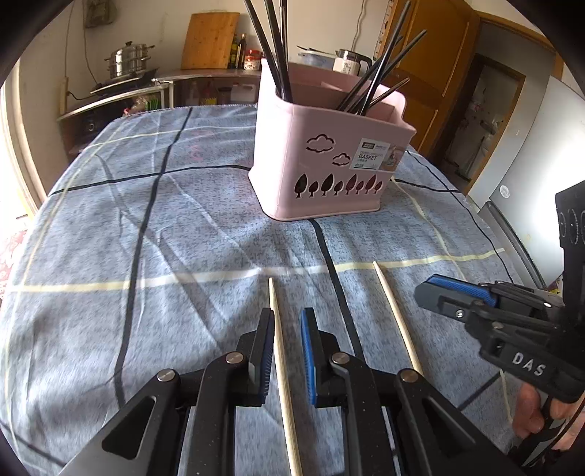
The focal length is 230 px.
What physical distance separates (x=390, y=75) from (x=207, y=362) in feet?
5.237

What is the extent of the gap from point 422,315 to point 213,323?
0.173 m

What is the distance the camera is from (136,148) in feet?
0.851

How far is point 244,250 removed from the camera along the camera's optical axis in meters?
0.178

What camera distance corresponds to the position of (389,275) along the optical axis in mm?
194

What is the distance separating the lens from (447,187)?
0.364m

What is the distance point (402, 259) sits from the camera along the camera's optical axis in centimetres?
21.0

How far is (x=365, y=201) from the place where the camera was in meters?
0.242

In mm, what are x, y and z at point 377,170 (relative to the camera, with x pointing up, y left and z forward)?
(89, -91, 208)

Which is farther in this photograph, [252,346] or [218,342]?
[218,342]

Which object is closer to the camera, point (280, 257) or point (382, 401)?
point (382, 401)

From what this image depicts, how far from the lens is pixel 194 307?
142 millimetres

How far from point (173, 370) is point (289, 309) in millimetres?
97

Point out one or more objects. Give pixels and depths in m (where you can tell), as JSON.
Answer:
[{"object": "cutting board", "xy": [210, 40]}, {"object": "tablecloth", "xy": [146, 238], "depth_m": 0.167}, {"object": "pink utensil basket", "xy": [329, 161], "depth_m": 0.180}, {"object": "steel pot", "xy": [126, 63]}]

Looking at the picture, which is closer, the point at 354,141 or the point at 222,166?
the point at 354,141

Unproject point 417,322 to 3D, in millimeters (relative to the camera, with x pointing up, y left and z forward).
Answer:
(-57, -110, 167)

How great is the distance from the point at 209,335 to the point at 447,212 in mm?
372

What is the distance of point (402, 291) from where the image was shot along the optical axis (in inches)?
7.25
